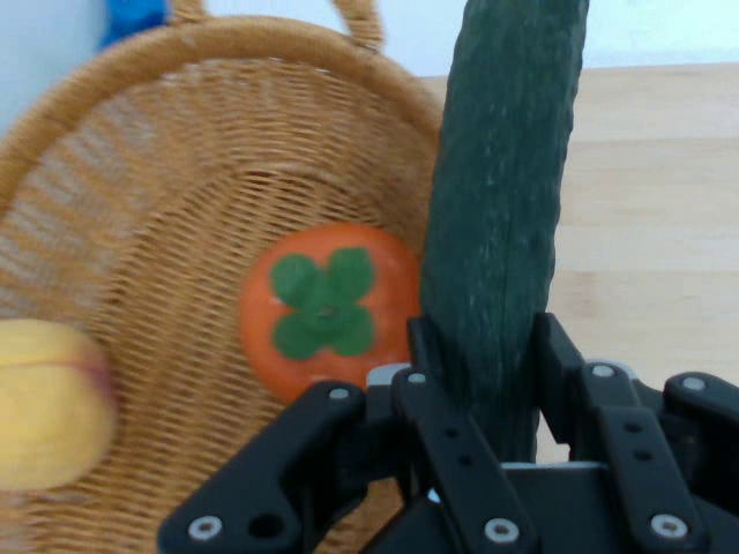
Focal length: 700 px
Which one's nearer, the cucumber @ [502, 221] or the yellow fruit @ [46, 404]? The cucumber
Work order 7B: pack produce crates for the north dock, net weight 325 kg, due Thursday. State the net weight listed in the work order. The net weight listed is 325 kg.
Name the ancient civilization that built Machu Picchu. Machu Picchu was built by the Inca civilization.
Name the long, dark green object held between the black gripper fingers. A cucumber.
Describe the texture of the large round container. A woven wicker texture.
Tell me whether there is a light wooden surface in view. Yes, there is.
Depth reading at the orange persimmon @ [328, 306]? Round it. About 0.28 m
